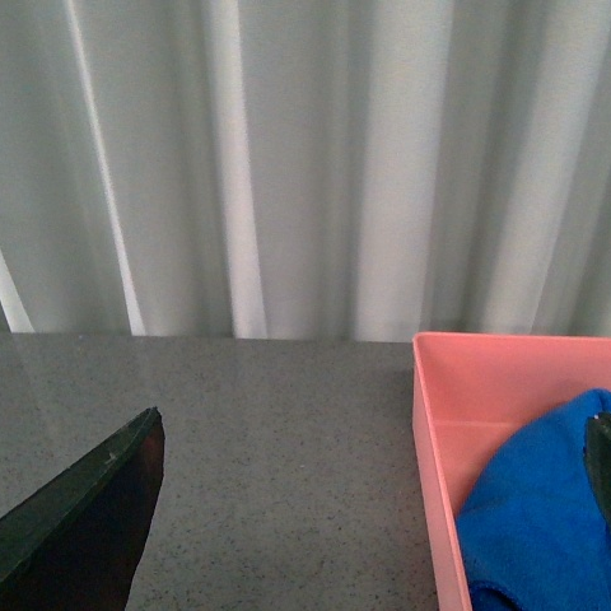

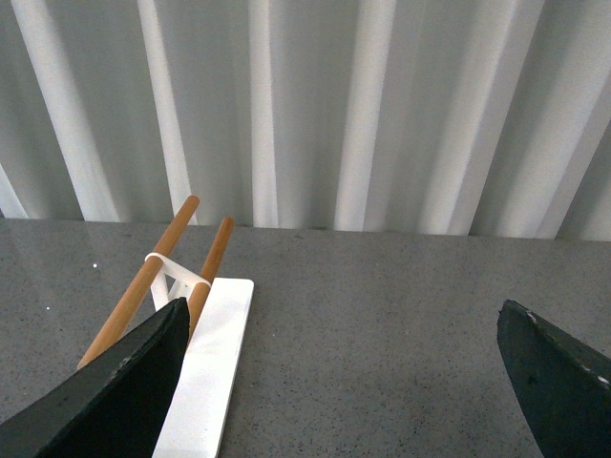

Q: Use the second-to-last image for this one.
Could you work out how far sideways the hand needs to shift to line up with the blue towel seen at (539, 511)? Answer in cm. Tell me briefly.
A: Close to 15.0 centimetres right.
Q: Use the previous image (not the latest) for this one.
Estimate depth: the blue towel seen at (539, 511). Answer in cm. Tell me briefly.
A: Roughly 37.0 centimetres.
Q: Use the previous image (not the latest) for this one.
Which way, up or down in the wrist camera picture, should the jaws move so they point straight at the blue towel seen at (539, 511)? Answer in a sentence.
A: Head down to aim at the blue towel seen at (539, 511).
